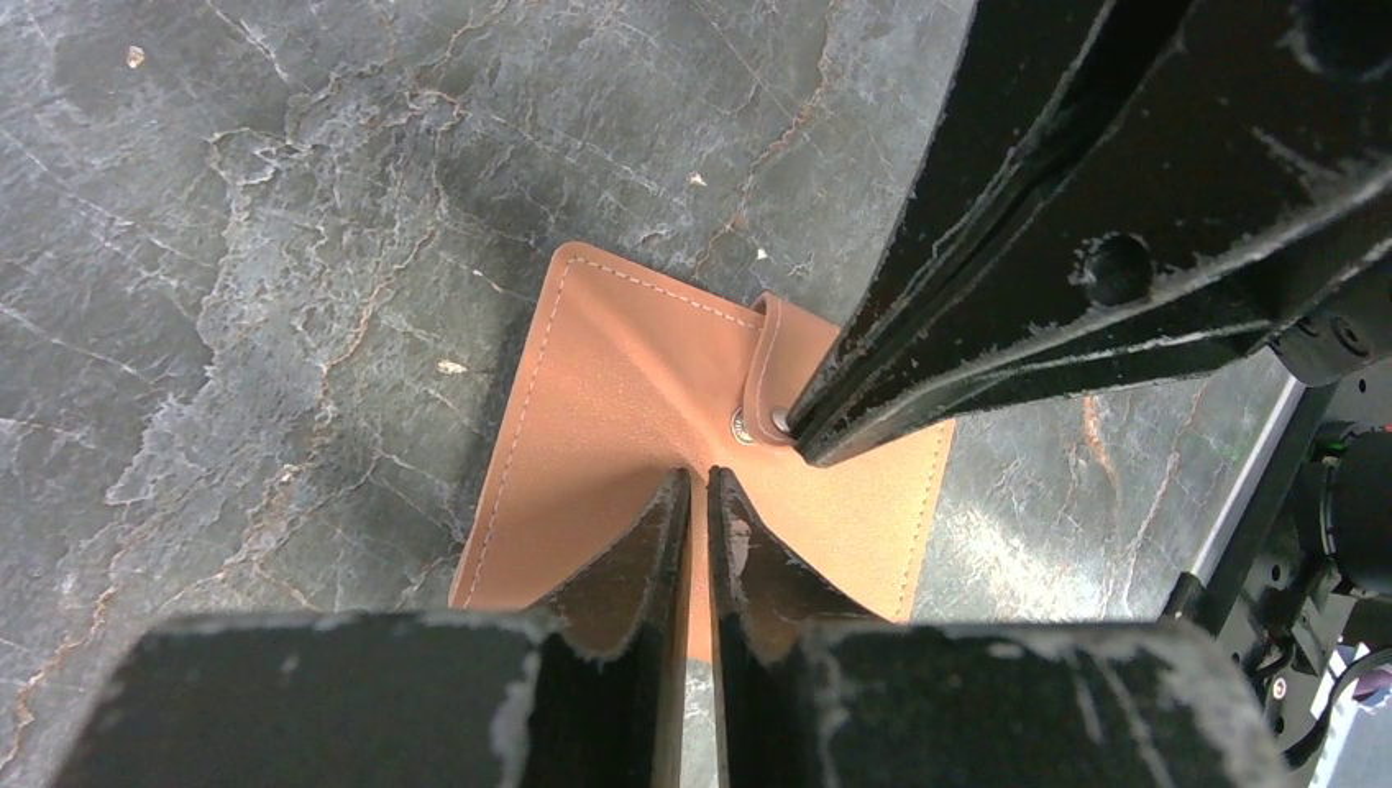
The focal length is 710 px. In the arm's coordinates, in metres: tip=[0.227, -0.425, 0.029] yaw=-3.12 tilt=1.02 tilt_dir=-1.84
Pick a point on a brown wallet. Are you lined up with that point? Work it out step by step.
Brown wallet: at (659, 370)
Where the gripper would land, going straight down: (665, 481)
Error right in the picture ≈ -0.007 m
Error up in the picture ≈ 0.024 m
Picture right, in the arm's axes = (cos(yaw), sin(yaw)) = (cos(-3.12), sin(-3.12)) = (-1.000, -0.022)
Picture up, in the arm's axes = (-sin(yaw), cos(yaw)) = (0.022, -1.000)
Move = error right × picture right + error up × picture up = -0.007 × (-1.000, -0.022) + 0.024 × (0.022, -1.000) = (0.008, -0.024) m
New position = tip + move = (0.227, -0.425) + (0.008, -0.024) = (0.235, -0.449) m
Length of the move = √(0.008² + (-0.024)²) = 0.025 m
Lined up (within 0.02 m)? 0.025 ≥ 0.02, so no
